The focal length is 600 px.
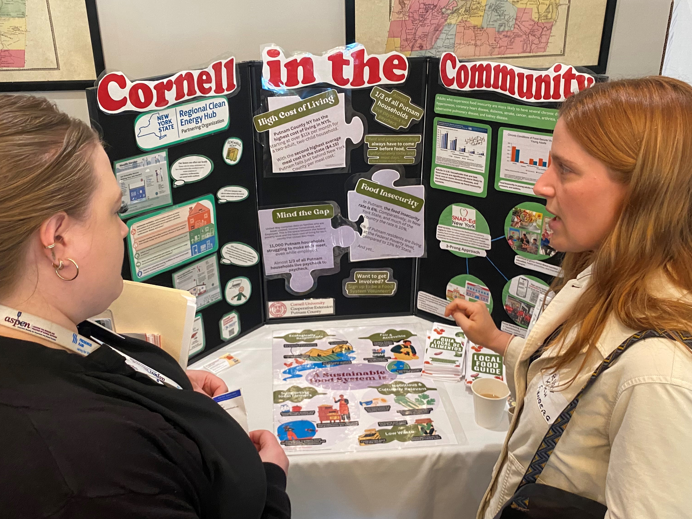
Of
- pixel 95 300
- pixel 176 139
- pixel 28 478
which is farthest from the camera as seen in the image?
pixel 176 139

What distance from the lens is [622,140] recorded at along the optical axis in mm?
915

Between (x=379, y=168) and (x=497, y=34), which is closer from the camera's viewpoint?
(x=379, y=168)

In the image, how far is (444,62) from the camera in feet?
5.11

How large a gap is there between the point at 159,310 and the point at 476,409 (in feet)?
2.55

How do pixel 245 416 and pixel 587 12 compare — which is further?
pixel 587 12

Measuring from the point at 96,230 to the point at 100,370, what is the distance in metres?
0.18

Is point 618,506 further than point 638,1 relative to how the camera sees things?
No

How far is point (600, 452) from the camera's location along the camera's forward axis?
932 millimetres

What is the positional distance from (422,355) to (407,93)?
73 cm

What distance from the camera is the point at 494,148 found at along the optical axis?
159cm

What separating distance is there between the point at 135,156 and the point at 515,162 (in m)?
0.95

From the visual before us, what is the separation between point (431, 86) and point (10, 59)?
142 centimetres

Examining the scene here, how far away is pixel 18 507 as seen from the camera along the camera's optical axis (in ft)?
2.00

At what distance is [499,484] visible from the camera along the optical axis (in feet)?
3.84

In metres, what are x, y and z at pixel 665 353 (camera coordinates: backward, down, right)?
(-0.81, 0.13, 0.43)

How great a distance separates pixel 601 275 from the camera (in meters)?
0.94

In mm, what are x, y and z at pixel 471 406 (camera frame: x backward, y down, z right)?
(-1537, 374, 320)

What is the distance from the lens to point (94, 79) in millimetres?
2051

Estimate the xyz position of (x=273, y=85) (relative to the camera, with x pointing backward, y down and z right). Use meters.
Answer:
(-1.57, -0.45, -0.19)

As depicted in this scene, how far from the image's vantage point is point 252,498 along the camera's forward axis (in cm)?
87

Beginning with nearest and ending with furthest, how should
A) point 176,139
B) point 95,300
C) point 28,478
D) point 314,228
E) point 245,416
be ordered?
1. point 28,478
2. point 95,300
3. point 245,416
4. point 176,139
5. point 314,228

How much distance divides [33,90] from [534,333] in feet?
6.08
